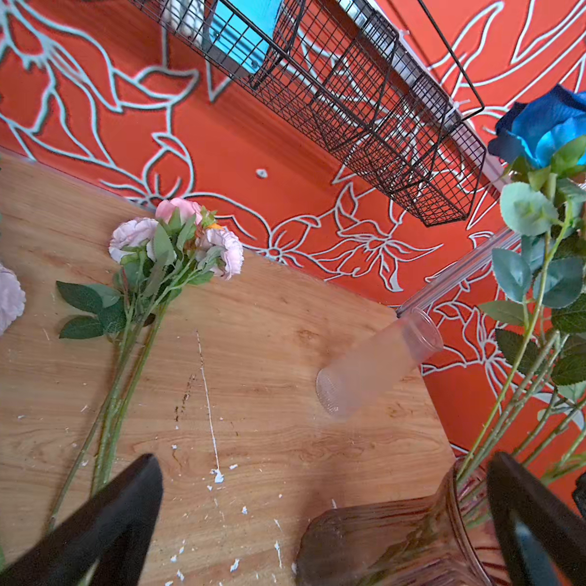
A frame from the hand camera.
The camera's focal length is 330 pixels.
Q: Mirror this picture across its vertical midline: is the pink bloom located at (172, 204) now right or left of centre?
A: right
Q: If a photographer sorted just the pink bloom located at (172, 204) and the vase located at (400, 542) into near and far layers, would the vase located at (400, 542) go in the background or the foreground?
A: the foreground
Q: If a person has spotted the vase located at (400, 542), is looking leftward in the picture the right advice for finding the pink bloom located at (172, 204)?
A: yes
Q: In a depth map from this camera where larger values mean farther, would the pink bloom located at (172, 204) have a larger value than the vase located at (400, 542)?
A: yes
